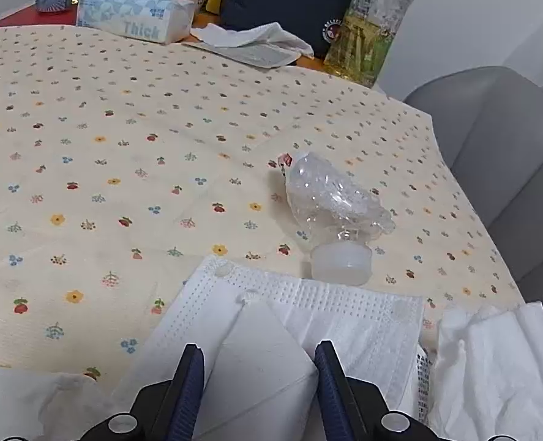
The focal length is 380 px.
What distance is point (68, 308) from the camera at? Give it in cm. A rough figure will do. I'd say 14 cm.
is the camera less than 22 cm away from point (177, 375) yes
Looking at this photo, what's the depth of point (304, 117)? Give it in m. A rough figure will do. 0.36 m.
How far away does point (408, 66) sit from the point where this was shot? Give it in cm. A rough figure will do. 94 cm, roughly.
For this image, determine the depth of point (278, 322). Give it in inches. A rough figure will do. Its depth is about 5 in.
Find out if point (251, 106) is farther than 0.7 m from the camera no
